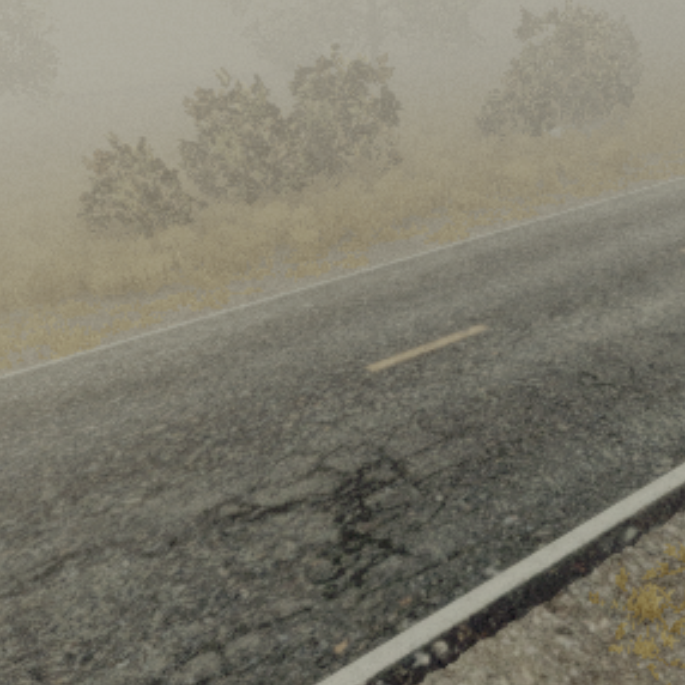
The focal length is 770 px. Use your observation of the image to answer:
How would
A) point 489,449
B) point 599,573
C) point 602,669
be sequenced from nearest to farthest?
point 602,669, point 599,573, point 489,449

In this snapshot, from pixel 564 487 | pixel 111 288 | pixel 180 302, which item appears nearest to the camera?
pixel 564 487

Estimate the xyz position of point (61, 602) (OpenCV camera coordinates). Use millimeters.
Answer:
(-2042, 1936, 5667)

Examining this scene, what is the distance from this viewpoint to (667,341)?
28.4ft

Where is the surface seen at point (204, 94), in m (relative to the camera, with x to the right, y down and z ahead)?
(-2.72, -4.99, 17.18)

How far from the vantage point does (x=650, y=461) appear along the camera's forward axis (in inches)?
256

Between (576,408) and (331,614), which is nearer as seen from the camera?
(331,614)

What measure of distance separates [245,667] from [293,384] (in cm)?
417

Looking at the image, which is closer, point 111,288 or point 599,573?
point 599,573

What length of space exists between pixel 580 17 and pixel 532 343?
772 inches

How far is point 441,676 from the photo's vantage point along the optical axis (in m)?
4.72

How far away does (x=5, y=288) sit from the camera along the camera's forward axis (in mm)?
14095

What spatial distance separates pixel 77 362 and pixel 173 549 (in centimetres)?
494

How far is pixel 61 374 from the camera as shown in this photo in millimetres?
10020

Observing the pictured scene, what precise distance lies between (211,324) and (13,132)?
30.4m

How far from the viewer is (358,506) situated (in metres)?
6.35

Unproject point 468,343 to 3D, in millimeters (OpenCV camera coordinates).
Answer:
(1551, 51, 9190)

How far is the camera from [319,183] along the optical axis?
772 inches

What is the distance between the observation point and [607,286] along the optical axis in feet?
34.4

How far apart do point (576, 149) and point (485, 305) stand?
12621 millimetres

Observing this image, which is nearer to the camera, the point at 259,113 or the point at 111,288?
the point at 111,288

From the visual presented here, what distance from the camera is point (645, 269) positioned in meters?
11.0
